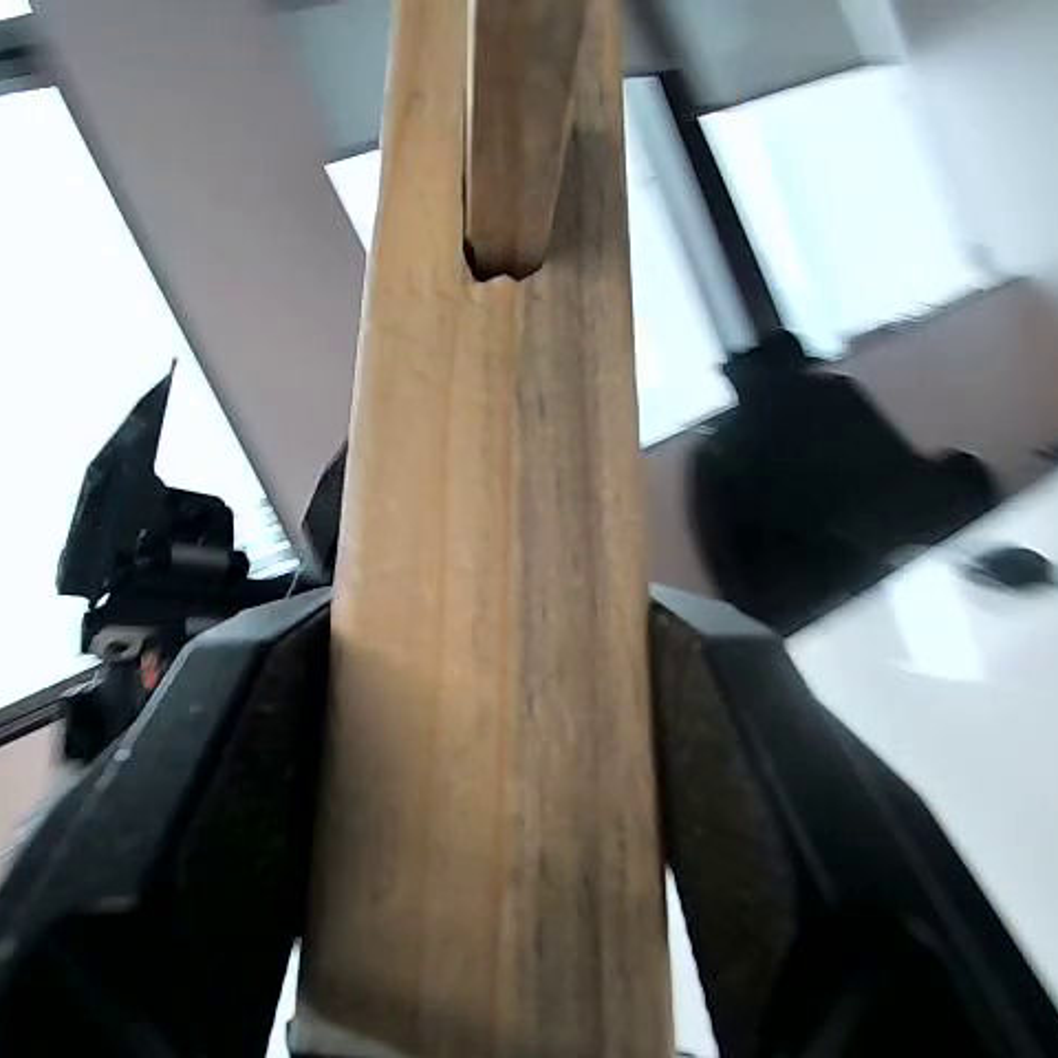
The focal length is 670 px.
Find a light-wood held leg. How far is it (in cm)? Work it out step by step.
Position in the image: (492, 397)
Opposite edges: (342, 529), (642, 529)
Apparent size = 642 - 342 = 300 px
True size ≈ 3.9 cm
Distance from the camera = focal length × true size / apparent size = 670 × 3.9 / 300 = 8.7 cm
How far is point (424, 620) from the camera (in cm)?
8.0
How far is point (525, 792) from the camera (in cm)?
7.3
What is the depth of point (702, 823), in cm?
6.8
